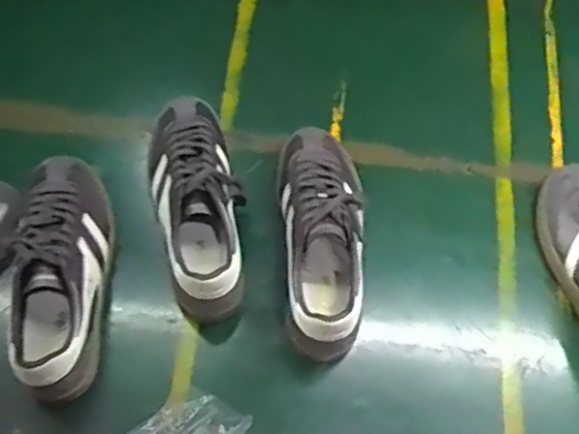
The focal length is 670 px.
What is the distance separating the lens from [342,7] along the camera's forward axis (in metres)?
1.064

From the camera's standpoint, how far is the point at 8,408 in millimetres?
789

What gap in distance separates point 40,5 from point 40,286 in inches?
20.55

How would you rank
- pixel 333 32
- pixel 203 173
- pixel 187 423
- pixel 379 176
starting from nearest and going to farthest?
pixel 187 423, pixel 203 173, pixel 379 176, pixel 333 32

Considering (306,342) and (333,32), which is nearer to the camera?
(306,342)

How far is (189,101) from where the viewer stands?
0.775m

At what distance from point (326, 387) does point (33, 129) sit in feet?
1.600

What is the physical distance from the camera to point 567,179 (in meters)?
0.792

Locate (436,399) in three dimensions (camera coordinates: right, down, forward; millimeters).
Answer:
(153, 190, 694)

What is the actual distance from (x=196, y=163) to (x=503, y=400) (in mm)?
407

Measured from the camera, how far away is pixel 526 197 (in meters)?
0.807

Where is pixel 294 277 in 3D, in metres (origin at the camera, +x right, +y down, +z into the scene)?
(0.005, 0.061, 0.675)

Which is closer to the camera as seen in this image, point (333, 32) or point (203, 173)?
point (203, 173)

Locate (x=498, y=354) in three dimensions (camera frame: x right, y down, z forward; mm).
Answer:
(227, 148, 725)

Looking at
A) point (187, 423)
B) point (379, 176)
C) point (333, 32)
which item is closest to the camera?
point (187, 423)

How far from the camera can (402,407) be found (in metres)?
0.689

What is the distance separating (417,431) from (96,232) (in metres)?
0.395

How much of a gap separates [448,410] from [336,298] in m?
0.161

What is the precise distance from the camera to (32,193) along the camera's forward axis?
0.712 m

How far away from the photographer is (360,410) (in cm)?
68.8

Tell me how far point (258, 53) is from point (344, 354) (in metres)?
0.581

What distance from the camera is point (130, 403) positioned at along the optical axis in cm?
84.9

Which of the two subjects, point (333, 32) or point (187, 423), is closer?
point (187, 423)
